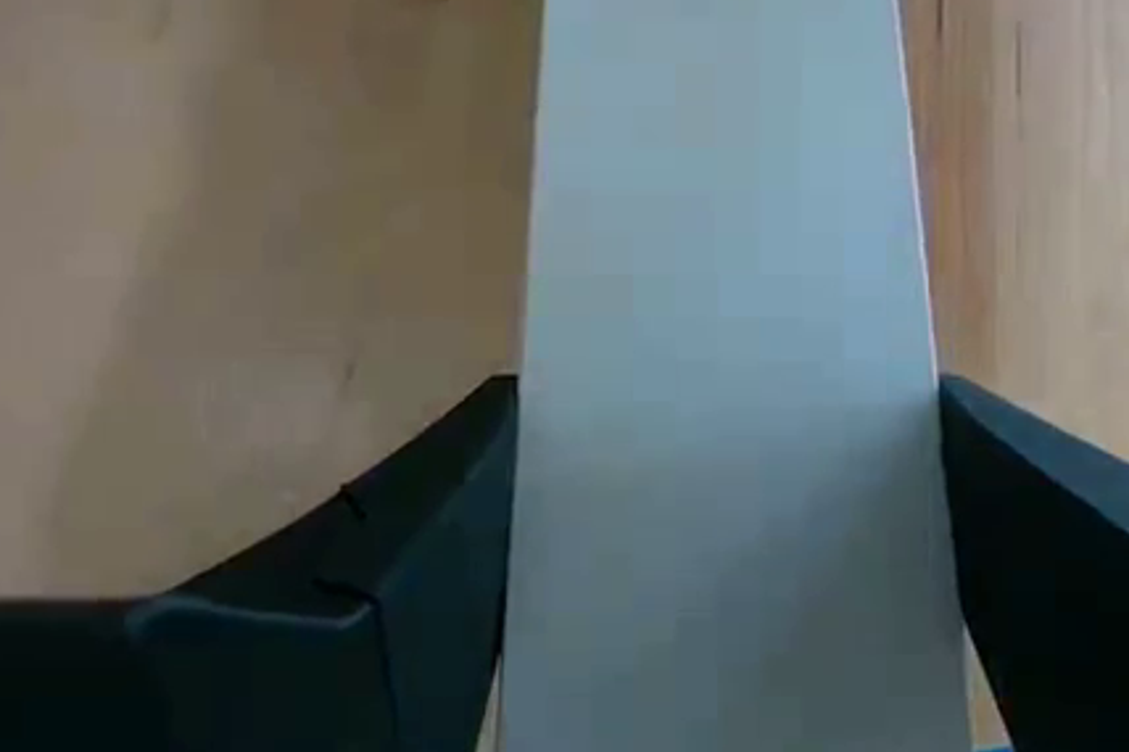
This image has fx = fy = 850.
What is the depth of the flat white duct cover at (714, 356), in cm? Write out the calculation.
Physical size ≈ 4.4 cm
Opposite edges: (526, 356), (932, 356)
Apparent size = 932 - 526 = 406 px
Depth = focal length * physical size / apparent size = 850 * 4.4 / 406 = 9.2 cm
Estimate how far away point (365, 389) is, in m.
0.139
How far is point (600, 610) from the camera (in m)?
0.082
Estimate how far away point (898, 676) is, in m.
0.082
